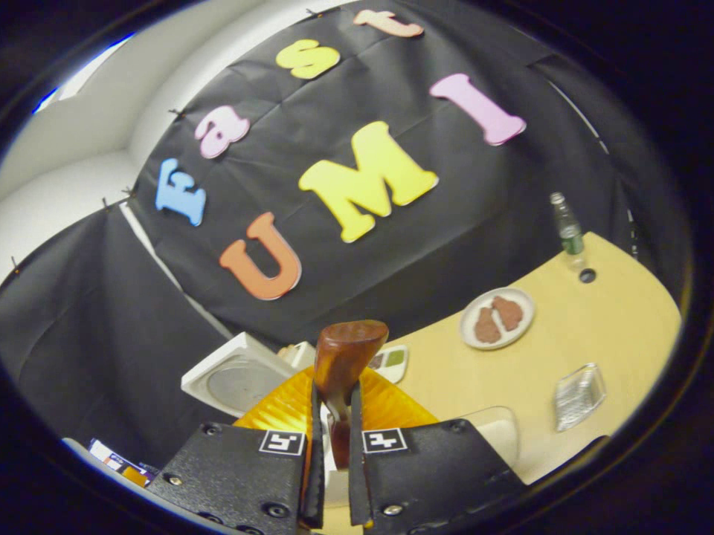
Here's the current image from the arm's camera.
I want to know how far the round plate at (496, 317) is from the camera. Use m.
Roughly 0.547 m.
Given pixel (304, 438) and pixel (436, 200), return the one closer to the camera.
Pixel (304, 438).
Next: pixel (271, 437) or pixel (298, 212), which is closer to the camera?
Pixel (271, 437).
Check whether the distance from the camera to pixel (256, 290) is below 0.4 m. Reply YES or NO.
NO.
Compute the depth of pixel (257, 323) in camera coordinates. Use m.
Roughly 0.916 m.
How far is pixel (298, 212) away from pixel (140, 338), in m?
Roughly 0.949 m.
For this image, determine the depth of pixel (140, 338). Use m.
Roughly 0.691 m.
